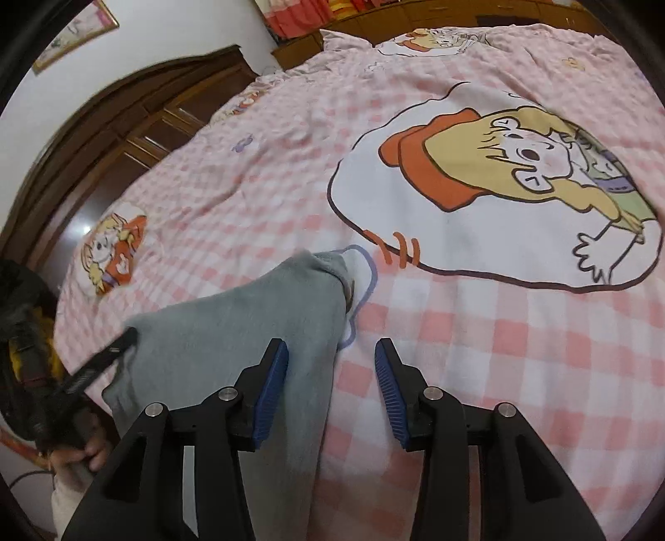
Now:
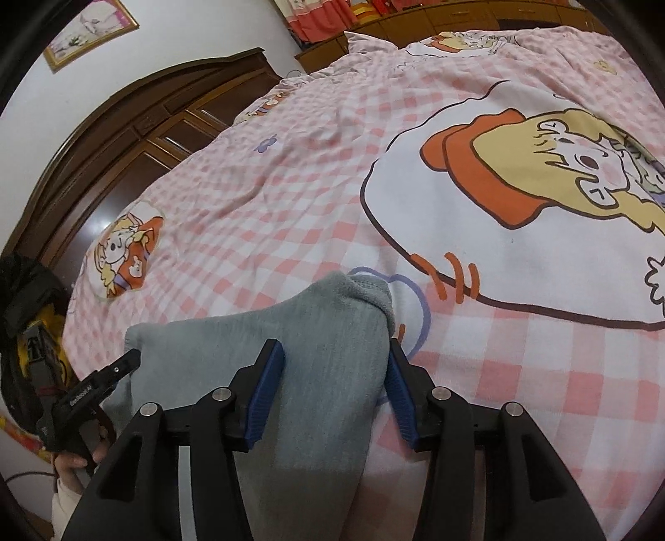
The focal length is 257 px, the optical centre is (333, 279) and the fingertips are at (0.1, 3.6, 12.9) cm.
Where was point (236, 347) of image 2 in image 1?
[226, 319]
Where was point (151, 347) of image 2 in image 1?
[146, 332]
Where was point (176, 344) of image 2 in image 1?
[169, 326]
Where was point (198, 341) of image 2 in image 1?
[190, 320]
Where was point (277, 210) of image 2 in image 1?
[254, 206]
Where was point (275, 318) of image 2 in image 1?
[258, 292]
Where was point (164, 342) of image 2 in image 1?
[159, 326]
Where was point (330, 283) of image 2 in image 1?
[297, 259]
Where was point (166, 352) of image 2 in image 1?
[161, 334]
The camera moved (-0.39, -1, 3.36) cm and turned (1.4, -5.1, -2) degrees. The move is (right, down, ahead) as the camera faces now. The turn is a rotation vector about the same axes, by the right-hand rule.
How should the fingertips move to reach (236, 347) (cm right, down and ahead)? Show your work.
Match in image 1: (226, 319)
Lens distortion: too large to triangulate
Estimated depth ≈ 13.5 cm
Right of the camera ≈ -5.5 cm
Down from the camera ≈ 3.9 cm
Offset = (right, down, depth) - fingertips = (-5.5, 3.9, 13.5) - (0.1, 3.6, 12.9) = (-5.6, 0.3, 0.6) cm
Between the fingers? no
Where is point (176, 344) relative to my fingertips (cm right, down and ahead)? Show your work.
Match in image 1: (169, 326)
Lens distortion: large, but it mostly cancels out here
With the camera's turn undone = (169, 326) rotated by (-1.4, 5.1, 2) degrees = (197, 325)
Shift in x = 197 - 176 = 21 px
Pixels from centre = 197 - 333 = -136 px
Depth = (focal length · move right - pixels from centre · move ahead) / shift = (257 · (-0.39) - (-136) · 3.36) / 21 = (-100.23 - (-456.96)) / 21 = 356.73 / 21 = 17.0 cm
Right of the camera ≈ -12.4 cm
Down from the camera ≈ 5.1 cm
Offset = (right, down, depth) - fingertips = (-12.4, 5.1, 17.0) - (0.1, 3.6, 12.9) = (-12.5, 1.5, 4.1) cm
Between the fingers? no
